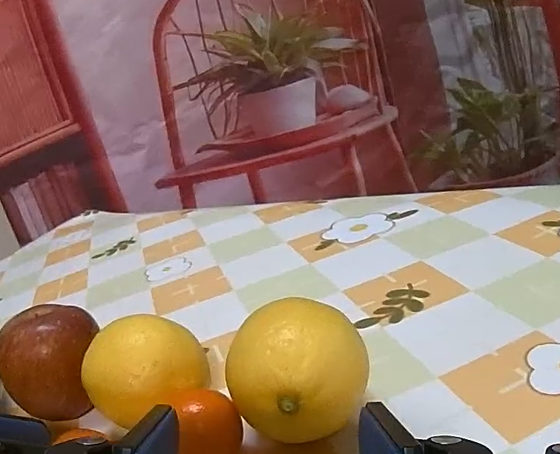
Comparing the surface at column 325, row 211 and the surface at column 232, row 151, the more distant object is the surface at column 232, row 151.
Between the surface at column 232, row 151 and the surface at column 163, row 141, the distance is 122 millimetres.
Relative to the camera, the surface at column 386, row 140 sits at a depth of 1022 millimetres.
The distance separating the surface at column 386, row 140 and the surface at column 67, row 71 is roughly 583 millimetres.
